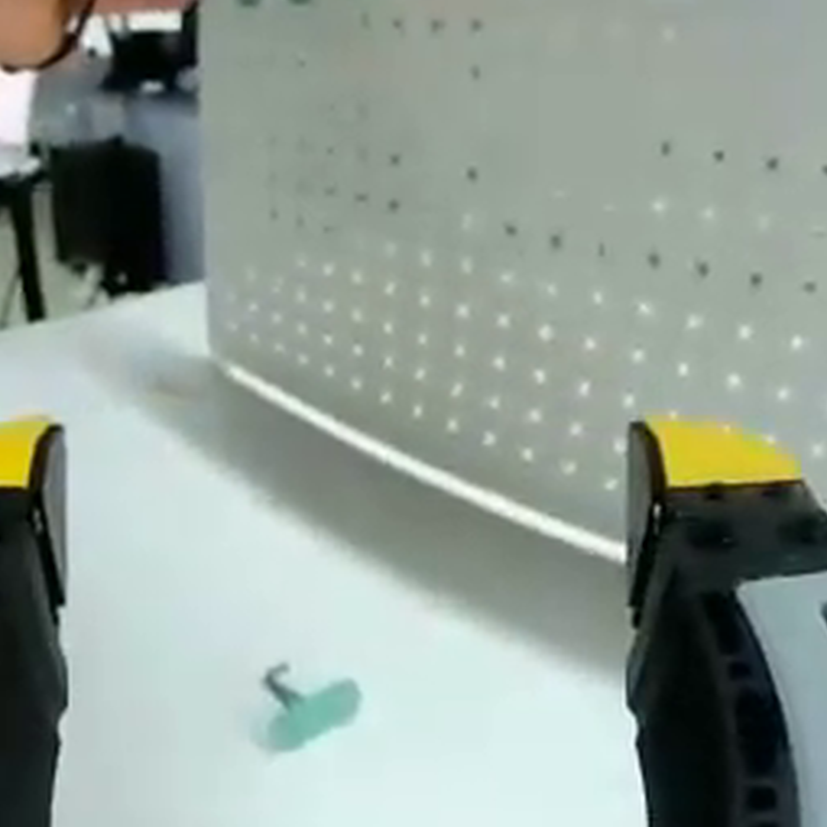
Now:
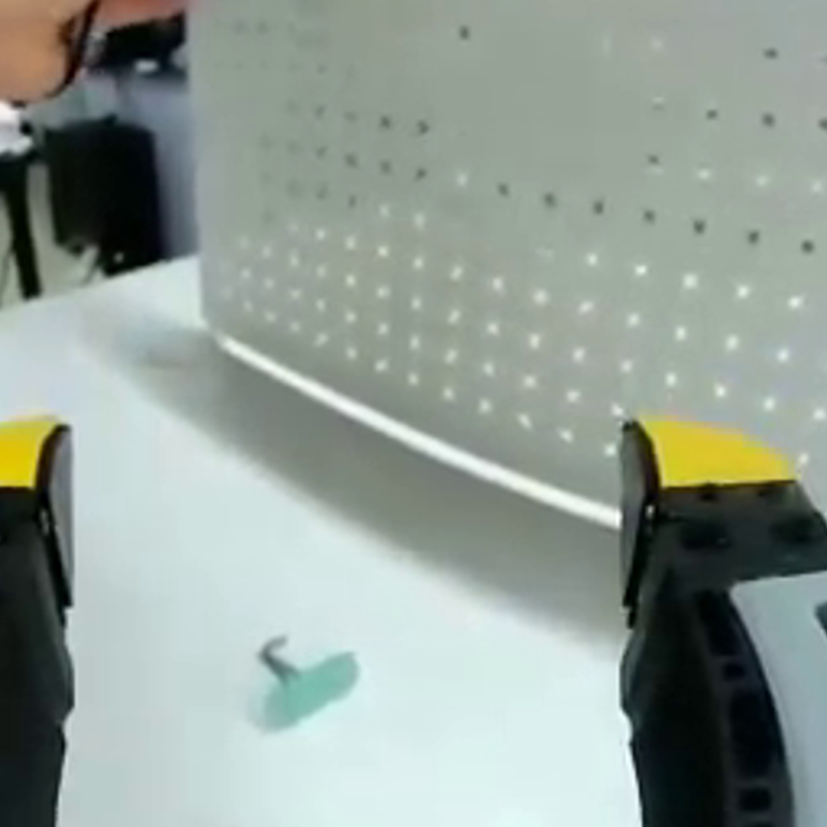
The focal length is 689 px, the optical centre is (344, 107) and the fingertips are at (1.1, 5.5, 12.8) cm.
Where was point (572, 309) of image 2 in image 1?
[577, 346]
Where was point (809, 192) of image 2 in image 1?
[811, 236]
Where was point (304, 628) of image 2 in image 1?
[307, 656]
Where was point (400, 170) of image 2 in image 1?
[407, 208]
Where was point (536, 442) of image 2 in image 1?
[540, 475]
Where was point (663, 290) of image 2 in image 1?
[666, 329]
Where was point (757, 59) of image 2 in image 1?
[762, 103]
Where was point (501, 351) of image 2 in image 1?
[506, 386]
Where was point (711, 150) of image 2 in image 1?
[716, 193]
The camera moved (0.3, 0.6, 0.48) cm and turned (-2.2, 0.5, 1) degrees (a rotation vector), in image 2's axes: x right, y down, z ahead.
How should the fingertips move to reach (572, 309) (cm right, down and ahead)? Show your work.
Match in image 1: (577, 346)
Lens distortion: too large to triangulate
Depth by eye ≈ 31.5 cm
Right of the camera ≈ 11.2 cm
Down from the camera ≈ 10.0 cm
From the fingertips = (right, down, depth) - fingertips = (11.2, 10.0, 31.5) - (1.1, 5.5, 12.8) = (10.1, 4.5, 18.7) cm
Between the fingers? no
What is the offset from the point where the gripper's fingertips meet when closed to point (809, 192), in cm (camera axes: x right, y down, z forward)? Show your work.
Match in image 1: (811, 236)
Lens distortion: too large to triangulate
Depth by eye ≈ 23.3 cm
Right of the camera ≈ 19.0 cm
Down from the camera ≈ 3.5 cm
From the fingertips = (right, down, depth) - fingertips = (19.0, 3.5, 23.3) - (1.1, 5.5, 12.8) = (17.9, -2.0, 10.5) cm
Between the fingers? no
